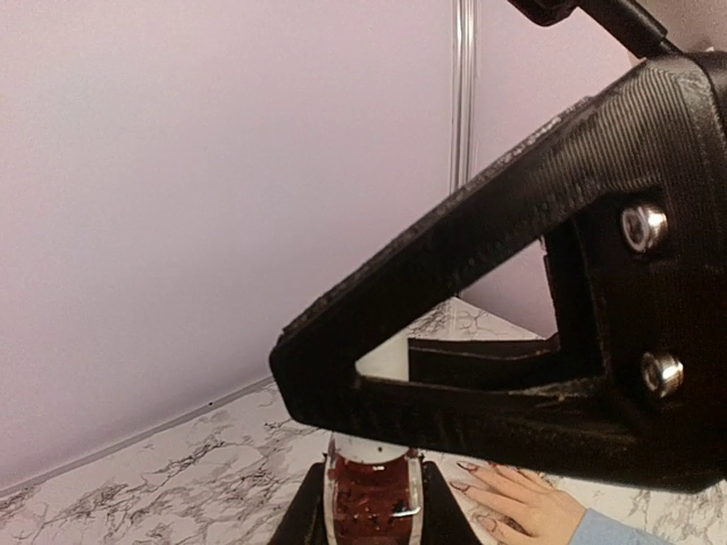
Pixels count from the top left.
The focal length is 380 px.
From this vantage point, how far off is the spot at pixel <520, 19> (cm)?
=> 52.5 centimeters
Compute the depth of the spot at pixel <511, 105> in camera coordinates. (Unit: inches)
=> 23.8 inches
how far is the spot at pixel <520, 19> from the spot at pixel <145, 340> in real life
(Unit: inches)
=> 30.3 inches
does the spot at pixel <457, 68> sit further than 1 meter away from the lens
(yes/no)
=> no
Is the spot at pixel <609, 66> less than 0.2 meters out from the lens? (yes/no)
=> no
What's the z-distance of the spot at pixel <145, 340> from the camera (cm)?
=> 43.5 centimeters
